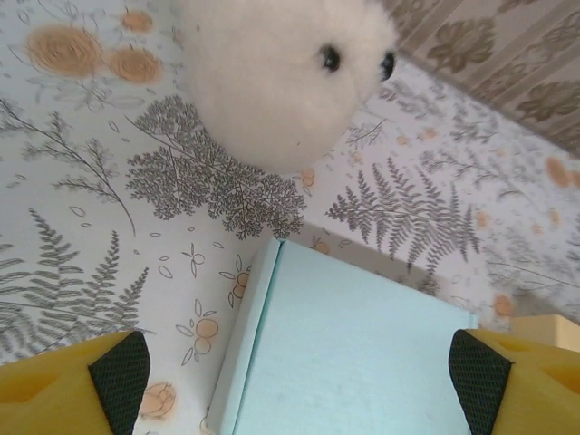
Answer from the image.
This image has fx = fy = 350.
Q: From where this photo was taken, how far away is the paper box @ (x=352, y=353)?
A: 0.193 m
Q: Is the spot at pixel (x=547, y=49) nearer the camera than the spot at pixel (x=197, y=361) is?
A: no
Q: Which of the spot at pixel (x=527, y=192) and the spot at pixel (x=372, y=334) is at the front, depth-wise?
A: the spot at pixel (x=372, y=334)
Q: Can you tell how far the spot at pixel (x=526, y=252) is from the camera?
A: 0.347 m
Q: What's the camera's distance to the spot at pixel (x=250, y=414)?
A: 0.164 m
